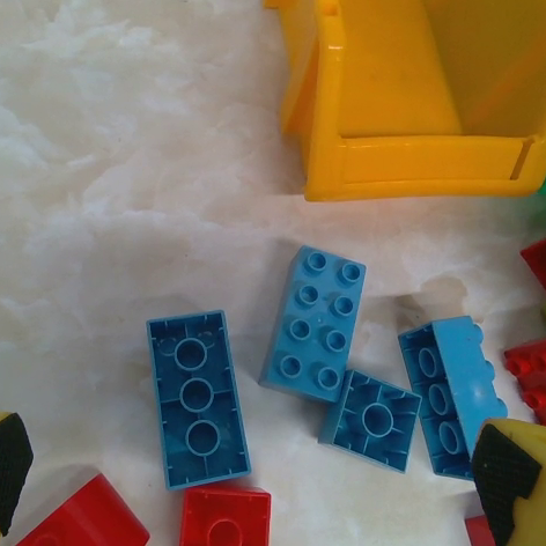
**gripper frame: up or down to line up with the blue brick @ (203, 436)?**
down

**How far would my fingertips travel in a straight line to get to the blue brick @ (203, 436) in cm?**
roughly 8.8 cm

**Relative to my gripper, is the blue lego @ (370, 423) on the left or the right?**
right

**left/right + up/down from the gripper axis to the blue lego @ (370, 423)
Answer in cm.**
right 5.1 cm, down 6.8 cm

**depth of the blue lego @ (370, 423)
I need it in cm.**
roughly 18.9 cm

